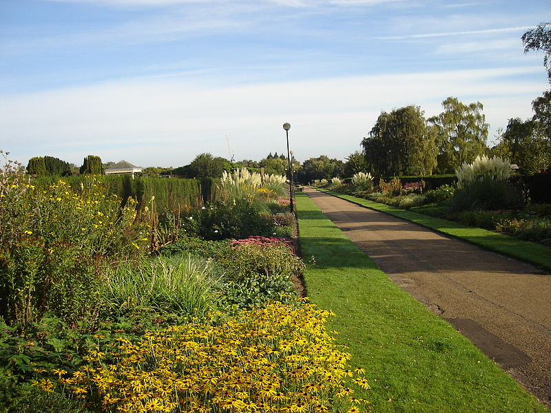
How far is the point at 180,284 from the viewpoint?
6270 mm

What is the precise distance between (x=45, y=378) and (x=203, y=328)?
1.58 m

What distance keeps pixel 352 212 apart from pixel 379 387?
2149 centimetres

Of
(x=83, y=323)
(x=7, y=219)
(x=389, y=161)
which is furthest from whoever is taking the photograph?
(x=389, y=161)

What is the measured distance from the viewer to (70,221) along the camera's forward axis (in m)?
5.93

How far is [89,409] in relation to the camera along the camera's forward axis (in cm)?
342

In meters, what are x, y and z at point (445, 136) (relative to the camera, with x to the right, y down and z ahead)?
(20.63, -8.46, 55.03)

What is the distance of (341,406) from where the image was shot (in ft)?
12.5

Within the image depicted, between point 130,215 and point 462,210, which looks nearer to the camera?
point 130,215

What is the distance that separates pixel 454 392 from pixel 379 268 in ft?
19.8

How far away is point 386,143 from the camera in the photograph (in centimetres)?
4231

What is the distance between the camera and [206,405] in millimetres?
3271

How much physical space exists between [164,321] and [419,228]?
13.6m

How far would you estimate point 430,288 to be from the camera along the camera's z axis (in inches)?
331

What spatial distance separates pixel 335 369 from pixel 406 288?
546 cm

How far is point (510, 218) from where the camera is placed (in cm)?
1577

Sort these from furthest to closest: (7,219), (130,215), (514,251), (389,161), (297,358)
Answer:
(389,161)
(514,251)
(130,215)
(7,219)
(297,358)

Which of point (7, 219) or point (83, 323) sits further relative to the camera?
point (7, 219)

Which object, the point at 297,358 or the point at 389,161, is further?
the point at 389,161

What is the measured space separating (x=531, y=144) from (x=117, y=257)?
28.5 meters

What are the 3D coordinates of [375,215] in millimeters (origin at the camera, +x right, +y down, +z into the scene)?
(5155, 446, 23547)

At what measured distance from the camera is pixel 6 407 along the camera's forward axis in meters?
2.92

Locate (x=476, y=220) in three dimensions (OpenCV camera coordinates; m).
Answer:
(7.32, 0.51, 16.52)
